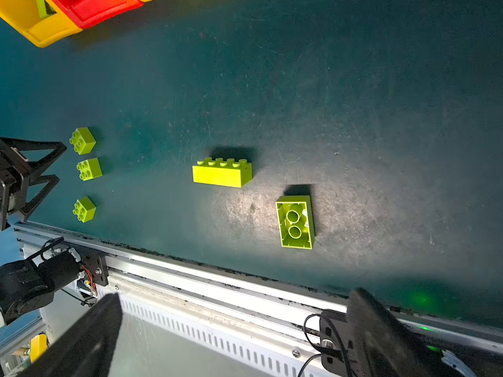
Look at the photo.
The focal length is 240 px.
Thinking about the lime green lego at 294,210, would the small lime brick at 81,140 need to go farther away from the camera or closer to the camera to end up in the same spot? closer
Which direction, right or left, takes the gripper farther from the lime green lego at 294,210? left
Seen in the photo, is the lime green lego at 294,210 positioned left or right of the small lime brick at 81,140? right
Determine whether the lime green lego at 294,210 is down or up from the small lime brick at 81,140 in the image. down
